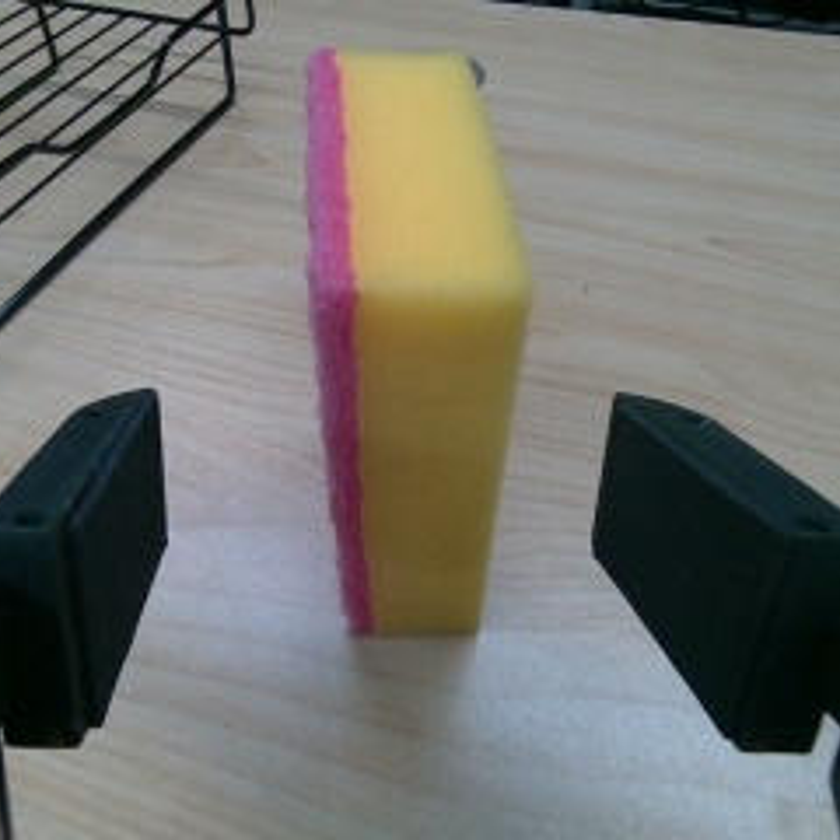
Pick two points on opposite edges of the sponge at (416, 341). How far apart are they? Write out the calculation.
True span ≈ 2.9 cm
Edge pixels: (316, 341), (523, 341)
Span in pixels = 523 - 316 = 207 px
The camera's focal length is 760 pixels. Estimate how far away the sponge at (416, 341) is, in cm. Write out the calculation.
Distance = focal length * true span / span in pixels = 760 * 2.9 / 207 = 10.6 cm
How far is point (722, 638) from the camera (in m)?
0.078
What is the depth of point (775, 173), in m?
0.290
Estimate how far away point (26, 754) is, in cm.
17.2
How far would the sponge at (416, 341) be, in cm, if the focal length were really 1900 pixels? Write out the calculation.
Distance = focal length * true span / span in pixels = 1900 * 2.9 / 207 = 26.6 cm
